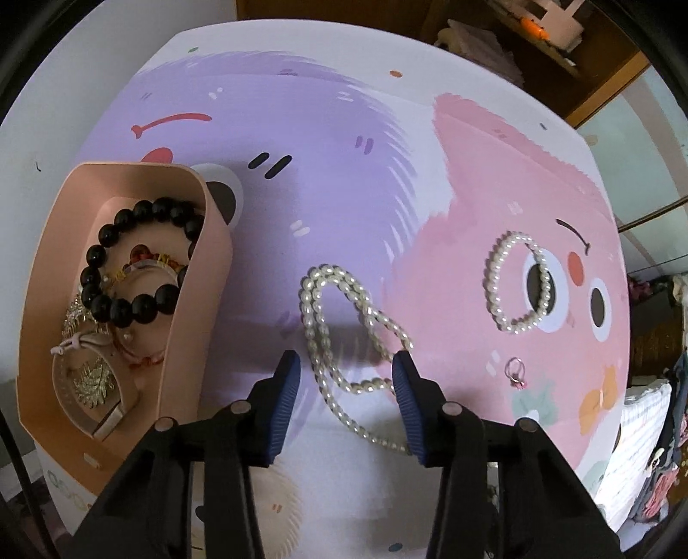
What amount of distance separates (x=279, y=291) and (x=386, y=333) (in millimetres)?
62

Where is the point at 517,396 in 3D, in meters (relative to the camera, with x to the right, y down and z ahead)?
(0.126, 0.075, 0.149)

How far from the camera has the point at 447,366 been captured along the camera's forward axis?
0.14 meters

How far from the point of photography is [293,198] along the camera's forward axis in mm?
149

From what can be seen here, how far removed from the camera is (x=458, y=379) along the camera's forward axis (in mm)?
144

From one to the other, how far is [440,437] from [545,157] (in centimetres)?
31.0

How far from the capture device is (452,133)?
0.18m

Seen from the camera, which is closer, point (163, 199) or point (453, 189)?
point (163, 199)

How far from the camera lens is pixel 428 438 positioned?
6.8cm

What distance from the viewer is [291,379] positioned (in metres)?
0.10

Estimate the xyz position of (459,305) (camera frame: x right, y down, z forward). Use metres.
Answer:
(0.072, 0.008, 0.152)

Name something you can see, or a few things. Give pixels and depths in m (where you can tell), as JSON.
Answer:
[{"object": "black bead bracelet", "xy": [144, 305]}, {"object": "long pearl necklace", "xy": [316, 331]}, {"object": "pink box", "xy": [211, 275], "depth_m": 0.111}]

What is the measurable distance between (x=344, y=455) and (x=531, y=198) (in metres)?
0.25

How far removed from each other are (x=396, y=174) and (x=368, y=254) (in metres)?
0.06

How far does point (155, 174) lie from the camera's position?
101 mm

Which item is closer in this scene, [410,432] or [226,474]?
[226,474]

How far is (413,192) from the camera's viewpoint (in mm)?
161

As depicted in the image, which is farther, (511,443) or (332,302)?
(332,302)
